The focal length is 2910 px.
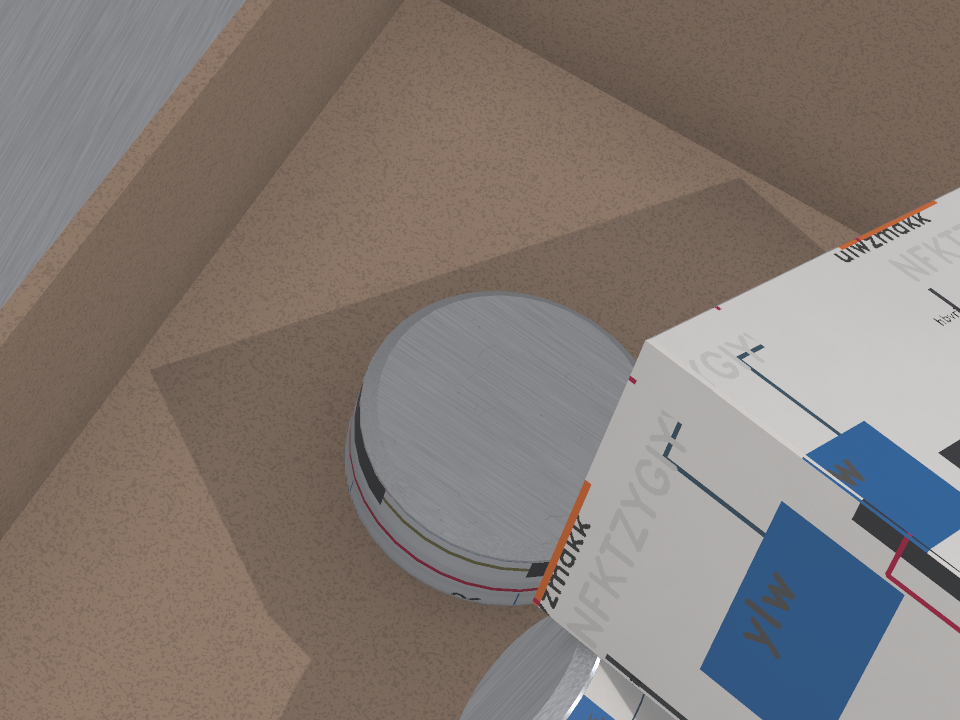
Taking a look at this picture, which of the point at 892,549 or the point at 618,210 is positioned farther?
the point at 618,210

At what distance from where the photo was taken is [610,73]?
89.2cm

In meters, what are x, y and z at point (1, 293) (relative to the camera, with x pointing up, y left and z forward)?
(0.019, 0.135, 0.823)

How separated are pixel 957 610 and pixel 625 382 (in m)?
0.20

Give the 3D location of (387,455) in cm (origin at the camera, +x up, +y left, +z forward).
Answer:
(-2.6, 2.5, 77.7)

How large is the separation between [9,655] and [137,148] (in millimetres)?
145

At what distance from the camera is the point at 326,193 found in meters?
0.86

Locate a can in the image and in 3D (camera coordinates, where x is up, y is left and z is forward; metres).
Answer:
(481,438), at (-0.021, 0.000, 0.785)

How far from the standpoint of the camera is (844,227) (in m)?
0.89

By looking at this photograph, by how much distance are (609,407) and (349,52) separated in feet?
0.48

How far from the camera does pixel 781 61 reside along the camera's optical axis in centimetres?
85.1

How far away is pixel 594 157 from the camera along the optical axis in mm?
886

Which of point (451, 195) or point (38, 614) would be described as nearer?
point (38, 614)

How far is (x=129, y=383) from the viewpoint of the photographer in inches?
31.99

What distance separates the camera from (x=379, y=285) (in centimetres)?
84.6

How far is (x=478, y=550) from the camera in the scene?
2.529 feet

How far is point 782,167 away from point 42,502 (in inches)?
9.90

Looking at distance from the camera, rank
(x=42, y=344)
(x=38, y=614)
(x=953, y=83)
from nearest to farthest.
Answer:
(x=42, y=344) → (x=38, y=614) → (x=953, y=83)
